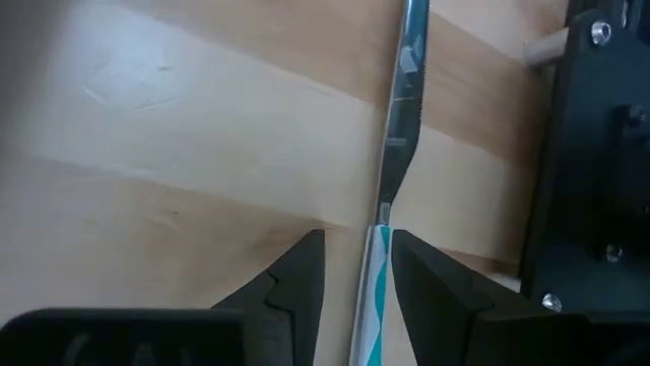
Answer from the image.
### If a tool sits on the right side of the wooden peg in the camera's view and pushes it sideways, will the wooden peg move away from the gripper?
no

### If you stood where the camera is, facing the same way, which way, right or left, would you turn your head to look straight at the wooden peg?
right

